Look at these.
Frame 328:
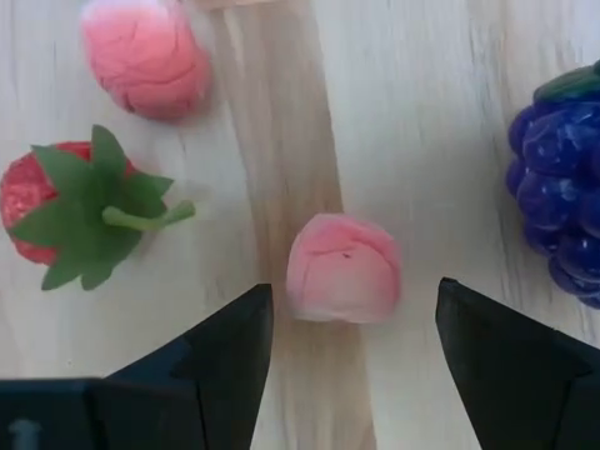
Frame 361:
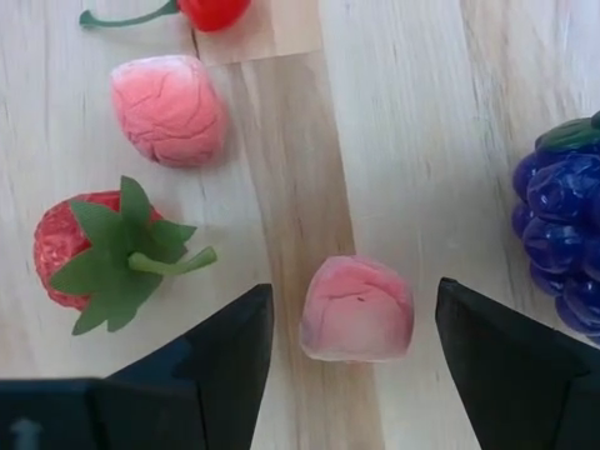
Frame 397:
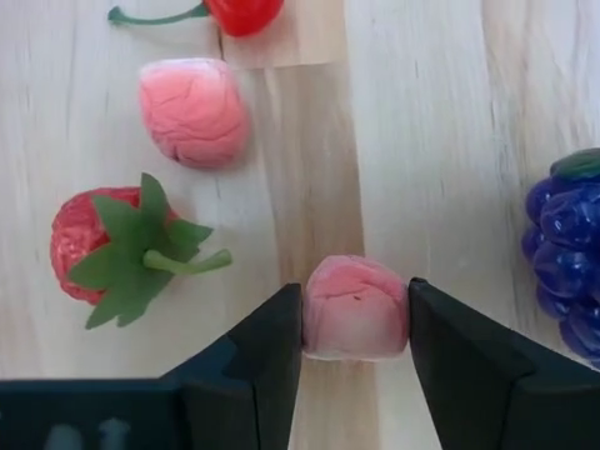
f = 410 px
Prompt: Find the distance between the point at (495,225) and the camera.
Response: Around 123 mm.

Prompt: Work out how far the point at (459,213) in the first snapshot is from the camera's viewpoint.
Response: Around 117 mm.

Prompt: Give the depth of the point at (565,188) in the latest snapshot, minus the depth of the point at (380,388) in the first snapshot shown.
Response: -25 mm.

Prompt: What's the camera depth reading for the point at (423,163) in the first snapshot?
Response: Around 117 mm.

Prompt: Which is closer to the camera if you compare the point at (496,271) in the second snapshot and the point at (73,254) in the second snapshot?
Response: The point at (73,254) in the second snapshot.

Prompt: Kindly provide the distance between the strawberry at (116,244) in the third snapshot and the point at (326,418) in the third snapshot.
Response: Around 78 mm.

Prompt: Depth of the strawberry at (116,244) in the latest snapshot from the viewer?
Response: Around 94 mm.

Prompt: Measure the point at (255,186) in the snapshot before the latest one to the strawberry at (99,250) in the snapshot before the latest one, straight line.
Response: Around 47 mm.

